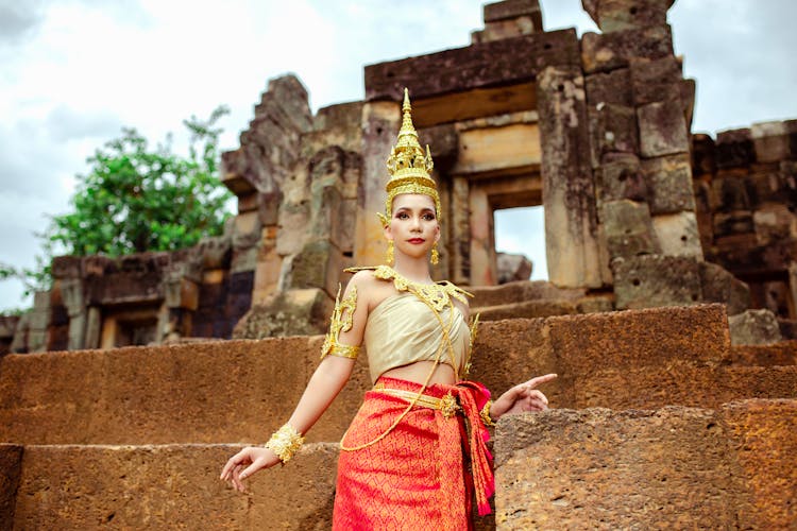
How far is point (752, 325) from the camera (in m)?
4.715
